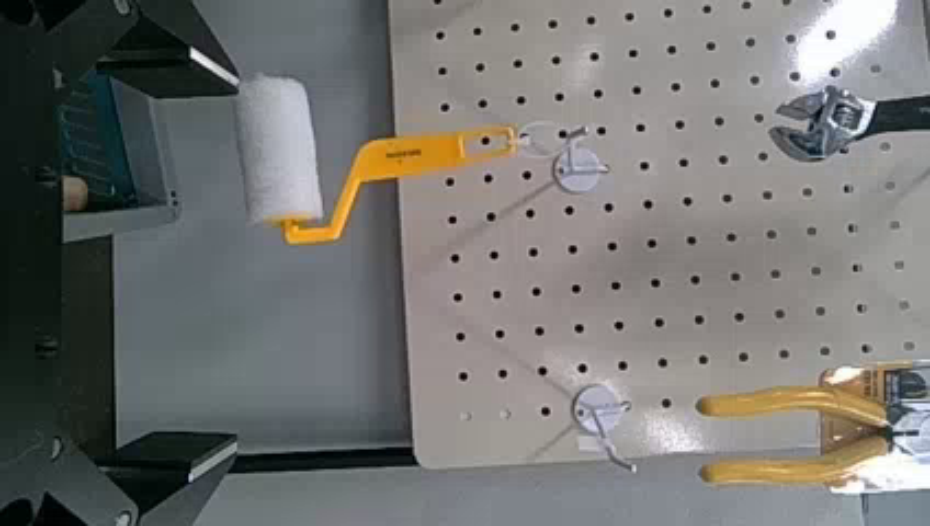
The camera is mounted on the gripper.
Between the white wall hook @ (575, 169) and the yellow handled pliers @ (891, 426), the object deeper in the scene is the white wall hook.
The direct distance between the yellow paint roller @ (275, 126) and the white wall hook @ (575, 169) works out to 8.1 inches.
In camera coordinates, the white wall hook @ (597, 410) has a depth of 13.3 inches.
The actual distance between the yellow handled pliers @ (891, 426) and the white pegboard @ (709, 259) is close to 5.4 inches.
